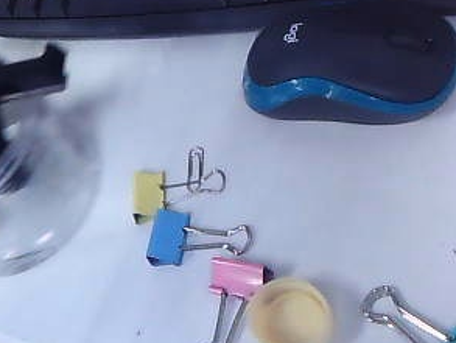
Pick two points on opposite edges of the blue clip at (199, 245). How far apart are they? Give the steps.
True span: about 4.3 cm
Edges: (151, 235), (240, 254)
Apparent span = sqrt((240 - 151)^2 + (254 - 235)^2) = 91 px
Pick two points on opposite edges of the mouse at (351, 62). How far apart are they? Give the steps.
True span: about 5.4 cm
Edges: (351, 3), (351, 122)
Apparent span = 122 - 3 = 119 px
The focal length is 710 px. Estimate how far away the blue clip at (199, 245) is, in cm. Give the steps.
Depth = focal length * true span / apparent span = 710 * 4.3 / 91 = 33.5 cm
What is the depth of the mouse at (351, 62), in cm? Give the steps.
Depth = focal length * true span / apparent span = 710 * 5.4 / 119 = 32.2 cm
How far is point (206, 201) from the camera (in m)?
0.345
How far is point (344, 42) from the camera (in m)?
0.312
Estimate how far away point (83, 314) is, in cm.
34.5
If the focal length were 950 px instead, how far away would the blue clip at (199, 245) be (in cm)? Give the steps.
Depth = focal length * true span / apparent span = 950 * 4.3 / 91 = 44.9 cm
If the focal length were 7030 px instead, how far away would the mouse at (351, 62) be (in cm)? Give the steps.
Depth = focal length * true span / apparent span = 7030 * 5.4 / 119 = 319.0 cm
